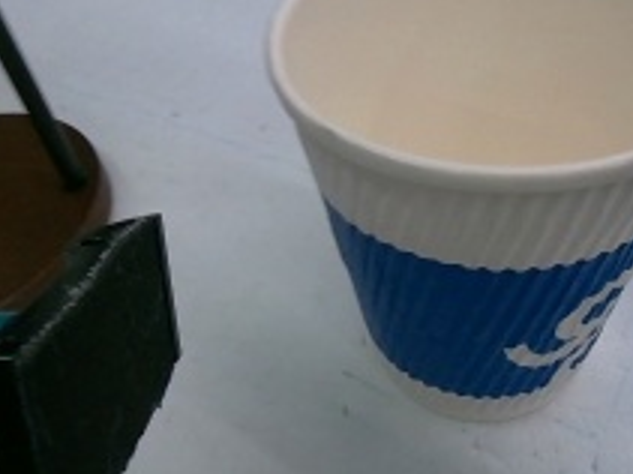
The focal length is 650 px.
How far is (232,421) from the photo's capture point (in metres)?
0.166

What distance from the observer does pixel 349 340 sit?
0.177 m

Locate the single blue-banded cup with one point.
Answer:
[508, 175]

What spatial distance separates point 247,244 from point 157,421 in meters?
0.062

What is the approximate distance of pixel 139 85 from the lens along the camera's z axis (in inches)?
10.98

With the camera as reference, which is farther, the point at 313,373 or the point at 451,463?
the point at 313,373

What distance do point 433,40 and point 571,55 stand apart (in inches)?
1.19

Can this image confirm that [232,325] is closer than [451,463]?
No

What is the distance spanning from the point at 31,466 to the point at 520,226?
72 millimetres

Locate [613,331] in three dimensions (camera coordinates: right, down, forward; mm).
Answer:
(79, 25, 166)

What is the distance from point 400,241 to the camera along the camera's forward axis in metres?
0.110

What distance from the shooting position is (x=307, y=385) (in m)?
0.169

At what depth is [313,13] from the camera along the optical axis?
0.130 m

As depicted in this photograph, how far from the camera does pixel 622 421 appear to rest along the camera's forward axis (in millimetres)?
149

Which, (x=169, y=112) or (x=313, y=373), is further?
(x=169, y=112)

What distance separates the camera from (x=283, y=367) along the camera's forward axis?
0.175 meters

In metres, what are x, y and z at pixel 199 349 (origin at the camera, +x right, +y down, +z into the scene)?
(-0.032, 0.031, 0.183)

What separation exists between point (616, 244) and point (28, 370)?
0.088 meters
